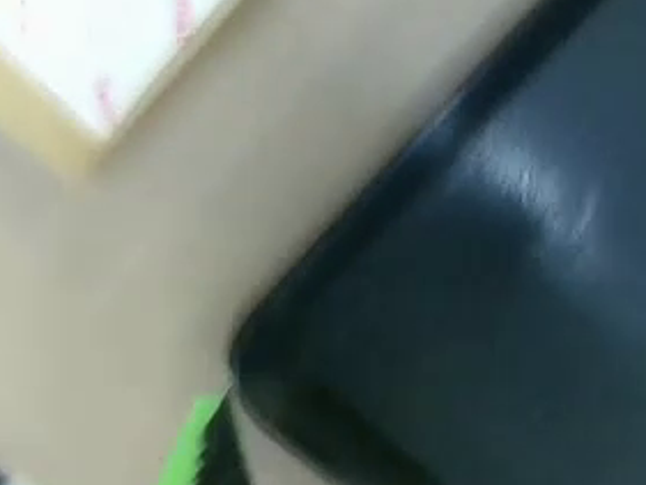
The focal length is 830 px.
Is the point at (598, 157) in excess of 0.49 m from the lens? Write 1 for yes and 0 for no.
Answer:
0
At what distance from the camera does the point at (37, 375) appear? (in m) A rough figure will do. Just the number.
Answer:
0.31
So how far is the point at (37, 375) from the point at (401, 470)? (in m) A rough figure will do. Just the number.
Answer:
0.14
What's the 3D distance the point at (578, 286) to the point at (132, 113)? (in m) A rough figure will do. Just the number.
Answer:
0.17
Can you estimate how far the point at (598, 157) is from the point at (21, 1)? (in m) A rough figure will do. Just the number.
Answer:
0.22
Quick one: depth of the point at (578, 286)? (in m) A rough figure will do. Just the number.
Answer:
0.29
